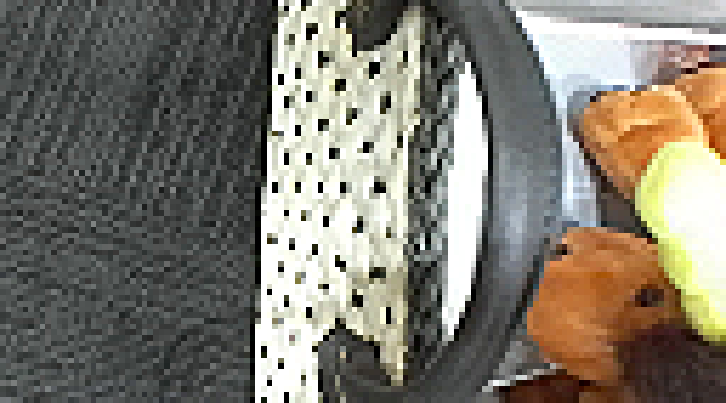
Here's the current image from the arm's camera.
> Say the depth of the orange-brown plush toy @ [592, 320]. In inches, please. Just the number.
8.2
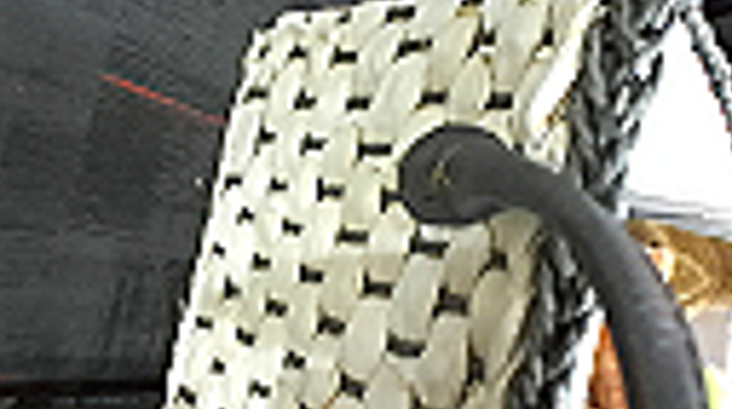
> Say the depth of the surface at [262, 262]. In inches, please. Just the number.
7.4
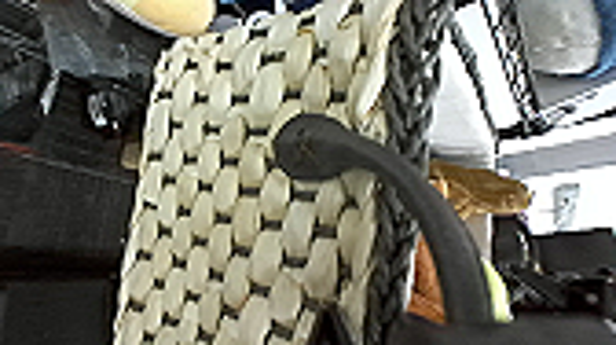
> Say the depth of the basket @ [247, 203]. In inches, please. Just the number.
6.4
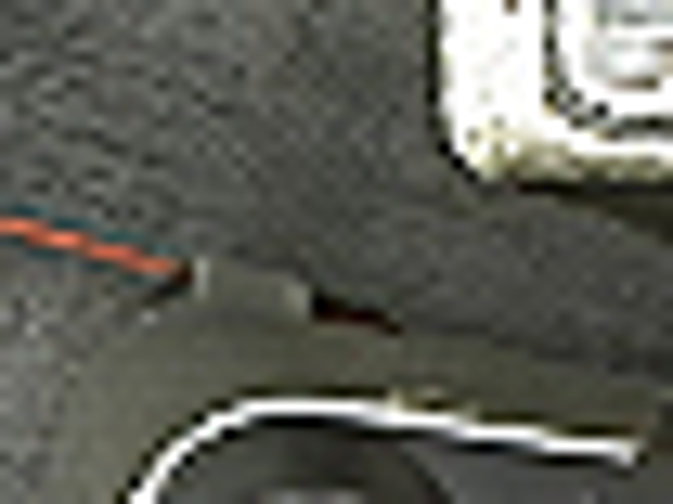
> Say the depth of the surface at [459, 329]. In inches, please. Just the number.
24.3
